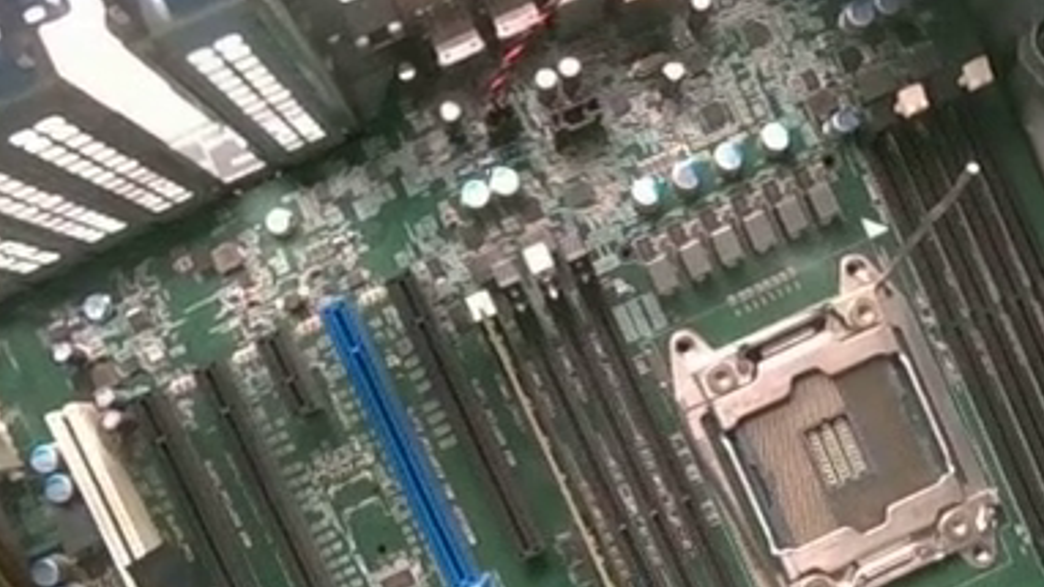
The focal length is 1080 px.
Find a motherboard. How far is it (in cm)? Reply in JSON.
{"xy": [660, 405], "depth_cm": 32.2}
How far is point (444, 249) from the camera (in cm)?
31.9
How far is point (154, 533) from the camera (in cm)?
31.5
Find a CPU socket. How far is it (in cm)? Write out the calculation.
Pixel: (823, 424)
Endpoints: (780, 324), (895, 580)
Apparent size = √((895 − 780)² + (580 − 324)²) = 281 px
Real size ≈ 8.4 cm
Distance from the camera = focal length × real size / apparent size = 1080 × 8.4 / 281 = 32.3 cm
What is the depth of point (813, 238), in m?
0.32
